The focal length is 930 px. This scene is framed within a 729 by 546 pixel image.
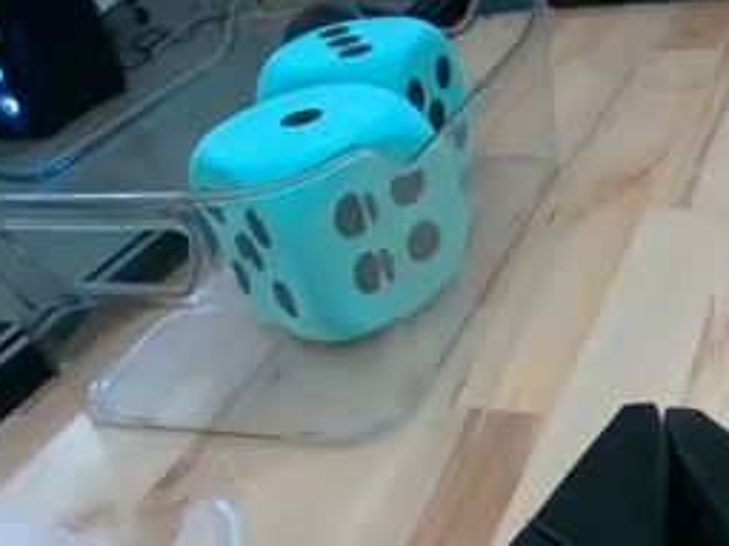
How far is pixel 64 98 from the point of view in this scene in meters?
3.904

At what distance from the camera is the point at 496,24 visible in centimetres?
49.0

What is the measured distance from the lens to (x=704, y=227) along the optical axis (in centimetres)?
39.6

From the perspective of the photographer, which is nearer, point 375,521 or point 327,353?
point 375,521

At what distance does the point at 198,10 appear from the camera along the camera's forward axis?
15.670 ft

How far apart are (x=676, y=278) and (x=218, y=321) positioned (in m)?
0.204

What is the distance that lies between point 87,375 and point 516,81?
236 mm

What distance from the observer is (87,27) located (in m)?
3.954

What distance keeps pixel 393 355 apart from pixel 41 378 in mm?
159

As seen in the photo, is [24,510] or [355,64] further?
[355,64]

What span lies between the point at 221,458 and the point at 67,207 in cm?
10.4

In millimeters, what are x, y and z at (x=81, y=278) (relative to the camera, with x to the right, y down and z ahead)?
(-100, 2, 373)

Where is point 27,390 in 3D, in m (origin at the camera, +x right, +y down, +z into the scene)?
(-0.138, 0.050, 0.432)

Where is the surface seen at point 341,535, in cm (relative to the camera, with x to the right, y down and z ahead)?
(-0.6, 8.4, 30.1)

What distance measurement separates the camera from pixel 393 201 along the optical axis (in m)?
0.366

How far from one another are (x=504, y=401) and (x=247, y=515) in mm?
95

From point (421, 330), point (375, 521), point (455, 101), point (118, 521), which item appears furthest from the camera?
point (455, 101)

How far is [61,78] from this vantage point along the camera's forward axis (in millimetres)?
3888

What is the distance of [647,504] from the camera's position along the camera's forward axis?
0.074 metres

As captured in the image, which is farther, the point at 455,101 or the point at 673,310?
the point at 455,101

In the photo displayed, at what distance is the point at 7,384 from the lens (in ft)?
1.414

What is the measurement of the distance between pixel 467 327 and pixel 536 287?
0.036 metres

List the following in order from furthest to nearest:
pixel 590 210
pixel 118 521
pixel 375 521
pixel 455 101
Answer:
pixel 455 101
pixel 590 210
pixel 118 521
pixel 375 521
